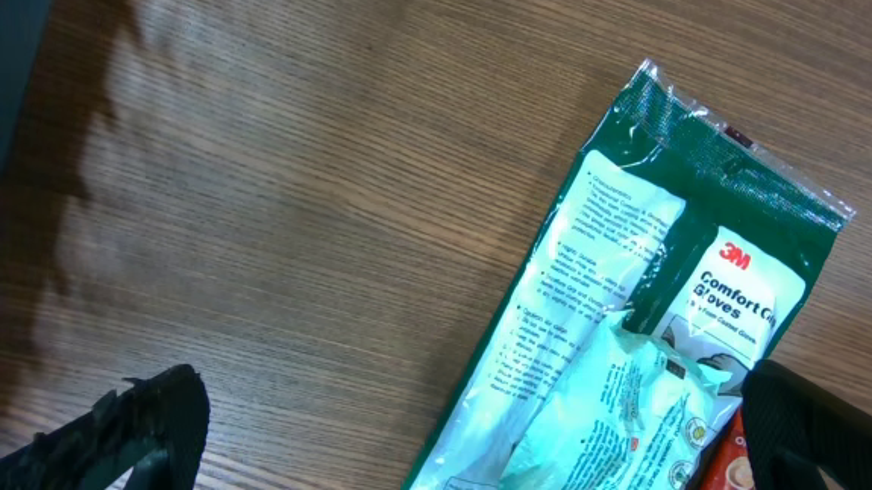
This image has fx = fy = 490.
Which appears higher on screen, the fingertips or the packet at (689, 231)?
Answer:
the packet at (689, 231)
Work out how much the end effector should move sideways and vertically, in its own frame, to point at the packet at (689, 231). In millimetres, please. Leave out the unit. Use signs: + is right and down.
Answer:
[95, 34]
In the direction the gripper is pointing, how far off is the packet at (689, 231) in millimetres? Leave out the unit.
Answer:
132
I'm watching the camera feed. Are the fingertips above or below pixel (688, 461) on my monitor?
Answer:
above
